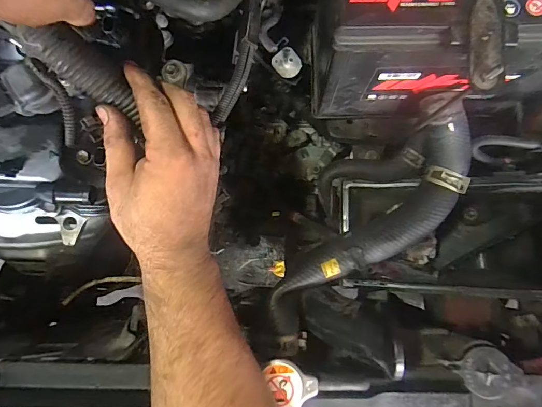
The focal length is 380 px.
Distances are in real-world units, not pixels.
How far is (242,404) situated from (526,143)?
36.3 cm

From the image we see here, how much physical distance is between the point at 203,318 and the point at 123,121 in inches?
5.84

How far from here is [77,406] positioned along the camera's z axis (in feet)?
1.13

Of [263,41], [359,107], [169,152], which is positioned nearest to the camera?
[169,152]

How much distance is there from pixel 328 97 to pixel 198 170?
0.667 ft

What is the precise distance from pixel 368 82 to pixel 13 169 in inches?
13.04

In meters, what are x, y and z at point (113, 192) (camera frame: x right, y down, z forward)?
(-0.107, -0.009, 0.262)

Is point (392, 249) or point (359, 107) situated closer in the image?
point (392, 249)

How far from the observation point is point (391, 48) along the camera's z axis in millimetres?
292

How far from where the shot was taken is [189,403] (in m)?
0.26

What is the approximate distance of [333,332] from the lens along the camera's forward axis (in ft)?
1.24

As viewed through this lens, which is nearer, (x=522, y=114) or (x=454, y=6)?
(x=454, y=6)

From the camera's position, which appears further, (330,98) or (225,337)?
(330,98)

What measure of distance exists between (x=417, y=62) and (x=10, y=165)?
1.186 feet

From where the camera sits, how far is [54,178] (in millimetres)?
329

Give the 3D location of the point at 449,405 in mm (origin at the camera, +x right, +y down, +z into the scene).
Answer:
(154, 172, 339)

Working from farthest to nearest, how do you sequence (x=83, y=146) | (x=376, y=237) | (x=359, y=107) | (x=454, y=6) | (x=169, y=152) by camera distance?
(x=359, y=107), (x=376, y=237), (x=83, y=146), (x=454, y=6), (x=169, y=152)

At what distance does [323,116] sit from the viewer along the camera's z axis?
454mm

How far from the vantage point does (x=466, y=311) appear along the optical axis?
1.657 feet

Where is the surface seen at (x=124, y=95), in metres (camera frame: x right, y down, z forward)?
(-0.105, -0.078, 0.266)

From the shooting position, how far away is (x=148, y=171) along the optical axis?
24.7cm

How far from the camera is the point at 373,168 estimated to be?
0.44 metres

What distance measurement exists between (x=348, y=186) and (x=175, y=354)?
0.28m
